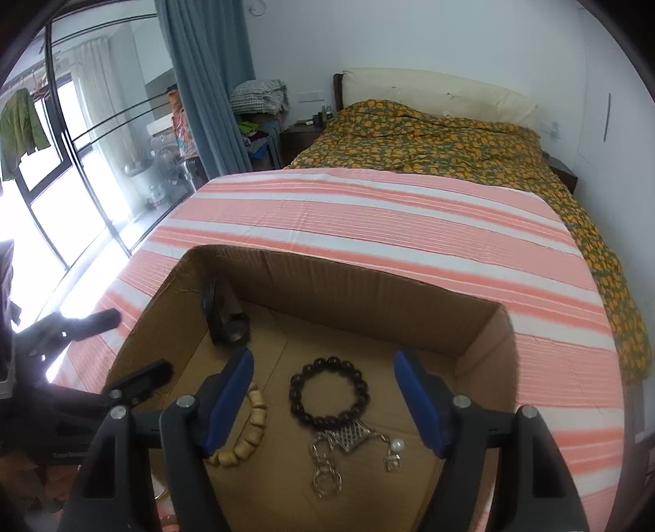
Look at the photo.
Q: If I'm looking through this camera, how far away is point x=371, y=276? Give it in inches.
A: 7.1 inches
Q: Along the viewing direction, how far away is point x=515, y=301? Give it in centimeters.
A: 24.5 centimeters
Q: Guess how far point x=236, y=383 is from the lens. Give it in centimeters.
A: 8.9 centimeters
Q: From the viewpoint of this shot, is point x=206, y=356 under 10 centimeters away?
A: no
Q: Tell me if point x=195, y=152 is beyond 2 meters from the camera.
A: no
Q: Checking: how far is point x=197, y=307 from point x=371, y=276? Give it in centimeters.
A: 19.3 centimeters
